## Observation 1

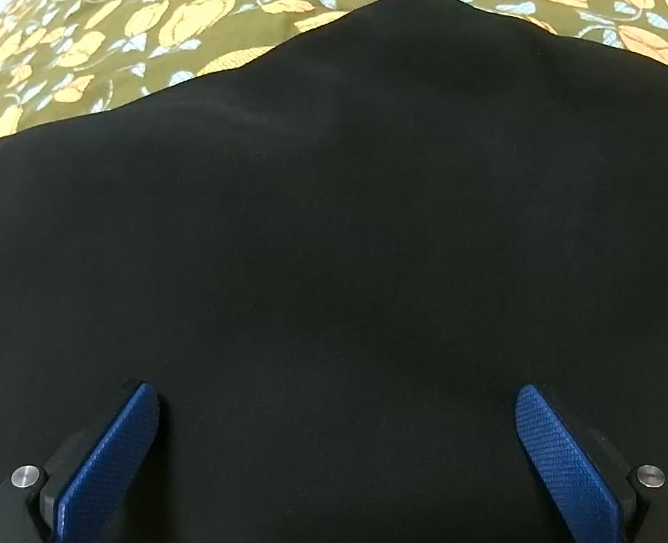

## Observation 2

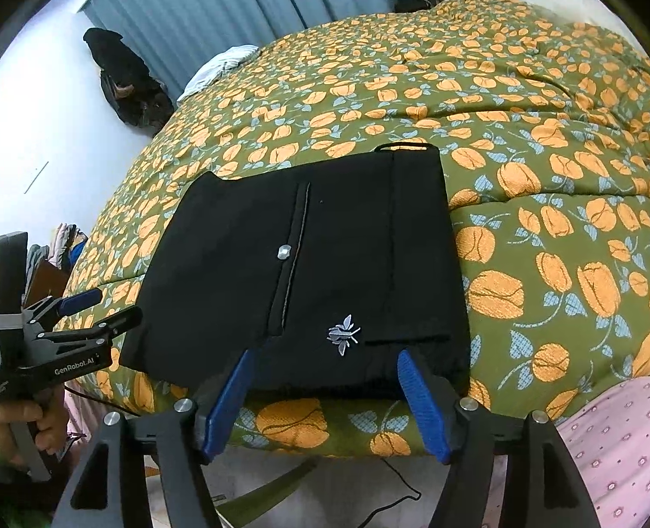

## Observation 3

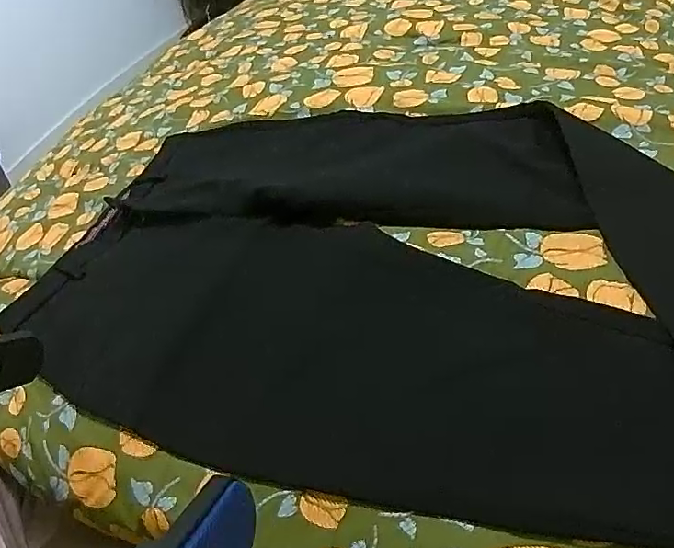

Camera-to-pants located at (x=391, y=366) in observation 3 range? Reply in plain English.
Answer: I'd say 14.5 inches.
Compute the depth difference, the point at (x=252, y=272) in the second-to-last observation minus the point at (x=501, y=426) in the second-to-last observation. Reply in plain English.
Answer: The point at (x=252, y=272) in the second-to-last observation is farther by 5.0 inches.
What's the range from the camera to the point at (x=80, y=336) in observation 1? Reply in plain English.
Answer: Roughly 4.1 inches.
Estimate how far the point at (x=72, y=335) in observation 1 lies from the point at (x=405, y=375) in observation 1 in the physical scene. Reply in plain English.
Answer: I'd say 3.6 inches.
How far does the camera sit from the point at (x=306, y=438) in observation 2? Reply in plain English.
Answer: The point at (x=306, y=438) in observation 2 sits about 6.3 inches away.
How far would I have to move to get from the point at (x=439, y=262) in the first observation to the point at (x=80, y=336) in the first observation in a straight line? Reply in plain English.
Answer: About 4.0 inches.
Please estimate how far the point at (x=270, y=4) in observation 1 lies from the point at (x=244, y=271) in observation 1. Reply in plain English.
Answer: About 6.8 inches.
